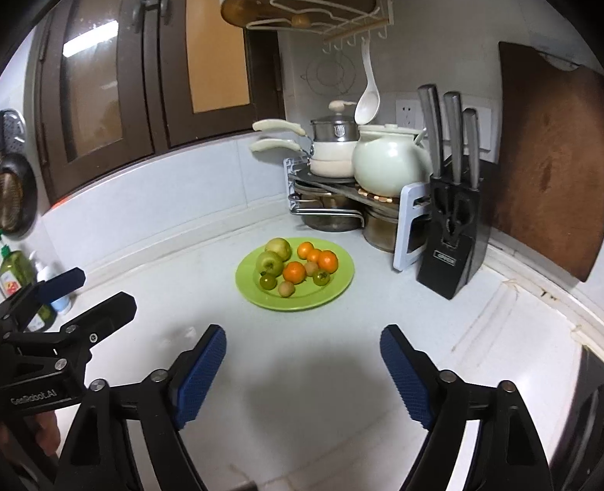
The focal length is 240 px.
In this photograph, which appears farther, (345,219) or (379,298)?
(345,219)

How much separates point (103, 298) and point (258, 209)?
1.614ft

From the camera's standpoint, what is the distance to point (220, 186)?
0.60m

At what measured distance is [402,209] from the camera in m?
0.35

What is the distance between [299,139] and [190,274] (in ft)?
1.55

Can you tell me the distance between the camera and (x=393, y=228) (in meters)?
0.46

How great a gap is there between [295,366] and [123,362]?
0.955 ft

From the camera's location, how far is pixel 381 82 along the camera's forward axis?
496 millimetres

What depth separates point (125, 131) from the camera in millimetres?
445

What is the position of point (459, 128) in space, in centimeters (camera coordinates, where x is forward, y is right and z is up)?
(21.7, 19.0, 14.5)

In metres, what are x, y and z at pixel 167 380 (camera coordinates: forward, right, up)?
(0.066, -0.049, -0.048)

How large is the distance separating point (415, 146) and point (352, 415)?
0.41m

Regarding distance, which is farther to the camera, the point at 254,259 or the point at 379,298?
the point at 254,259

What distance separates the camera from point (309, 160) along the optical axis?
57.2cm

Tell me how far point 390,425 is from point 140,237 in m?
0.66

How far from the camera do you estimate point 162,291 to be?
0.44 m

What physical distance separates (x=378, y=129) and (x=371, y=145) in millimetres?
32

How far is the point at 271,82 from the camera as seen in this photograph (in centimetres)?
59.8

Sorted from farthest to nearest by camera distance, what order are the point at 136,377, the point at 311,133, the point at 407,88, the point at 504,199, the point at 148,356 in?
the point at 311,133 → the point at 407,88 → the point at 504,199 → the point at 148,356 → the point at 136,377

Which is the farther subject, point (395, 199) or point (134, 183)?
point (134, 183)

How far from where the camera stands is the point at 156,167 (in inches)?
19.19

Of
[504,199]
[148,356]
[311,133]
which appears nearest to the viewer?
[148,356]

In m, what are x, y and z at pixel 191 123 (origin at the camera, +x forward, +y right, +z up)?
(0.537, -0.299, 0.338)
